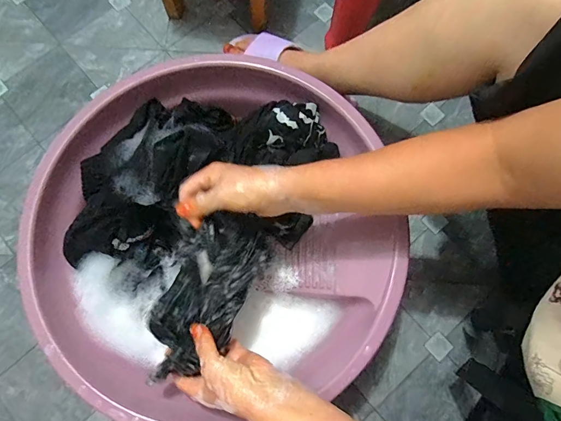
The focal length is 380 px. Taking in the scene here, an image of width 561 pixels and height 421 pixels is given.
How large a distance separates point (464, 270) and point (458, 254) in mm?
27

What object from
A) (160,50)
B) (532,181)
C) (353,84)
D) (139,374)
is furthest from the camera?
(160,50)

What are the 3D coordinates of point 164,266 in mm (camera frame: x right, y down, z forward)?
(-162, 78, 528)

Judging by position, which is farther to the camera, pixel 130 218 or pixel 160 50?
pixel 160 50

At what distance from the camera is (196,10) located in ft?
2.386

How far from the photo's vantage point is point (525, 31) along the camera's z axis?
300mm

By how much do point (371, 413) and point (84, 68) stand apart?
78.3 centimetres

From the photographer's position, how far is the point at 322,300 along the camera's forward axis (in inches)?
20.69

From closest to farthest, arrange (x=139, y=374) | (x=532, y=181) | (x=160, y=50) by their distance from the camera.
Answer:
(x=532, y=181), (x=139, y=374), (x=160, y=50)

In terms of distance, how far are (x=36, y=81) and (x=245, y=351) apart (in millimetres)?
636

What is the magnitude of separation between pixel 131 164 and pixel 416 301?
1.571ft

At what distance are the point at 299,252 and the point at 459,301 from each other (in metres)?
0.297

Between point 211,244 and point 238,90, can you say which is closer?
point 211,244

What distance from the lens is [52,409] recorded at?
590mm

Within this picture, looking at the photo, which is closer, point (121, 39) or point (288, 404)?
point (288, 404)

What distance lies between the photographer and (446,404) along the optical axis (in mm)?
584

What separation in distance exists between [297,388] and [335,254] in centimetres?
17.9

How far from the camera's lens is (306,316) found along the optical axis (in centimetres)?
52.9

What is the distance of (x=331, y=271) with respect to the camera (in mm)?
498

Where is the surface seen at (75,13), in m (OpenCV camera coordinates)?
(-0.401, -0.385, 0.738)

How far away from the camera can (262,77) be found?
0.532 metres

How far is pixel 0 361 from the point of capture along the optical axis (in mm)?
600

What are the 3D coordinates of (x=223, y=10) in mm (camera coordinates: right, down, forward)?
(-110, -387, 727)
